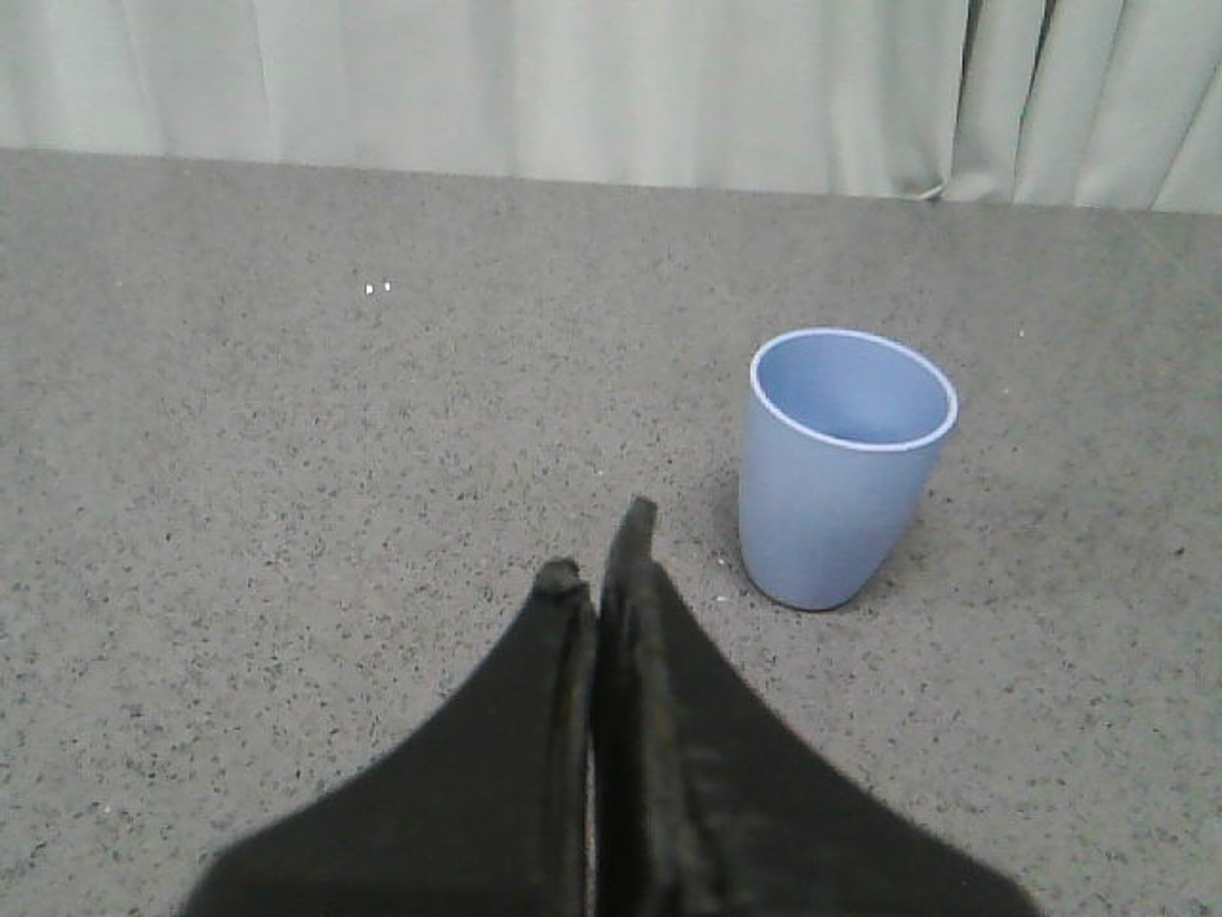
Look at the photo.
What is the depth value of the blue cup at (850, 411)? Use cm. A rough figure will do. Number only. 41
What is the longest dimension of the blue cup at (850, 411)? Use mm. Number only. 117
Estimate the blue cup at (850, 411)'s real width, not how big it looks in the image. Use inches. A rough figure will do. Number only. 3
